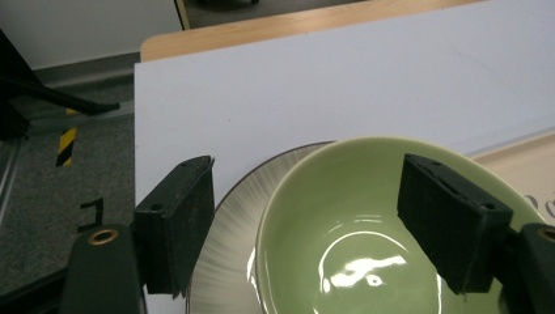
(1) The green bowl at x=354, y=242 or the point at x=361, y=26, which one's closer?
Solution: The green bowl at x=354, y=242
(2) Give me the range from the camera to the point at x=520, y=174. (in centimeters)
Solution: 20.9 cm
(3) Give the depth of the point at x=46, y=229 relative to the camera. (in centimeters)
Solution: 80.5 cm
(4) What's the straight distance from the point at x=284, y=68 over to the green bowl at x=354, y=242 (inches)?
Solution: 7.6 in
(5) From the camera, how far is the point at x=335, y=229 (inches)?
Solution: 6.8 in
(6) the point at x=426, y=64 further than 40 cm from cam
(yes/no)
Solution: No
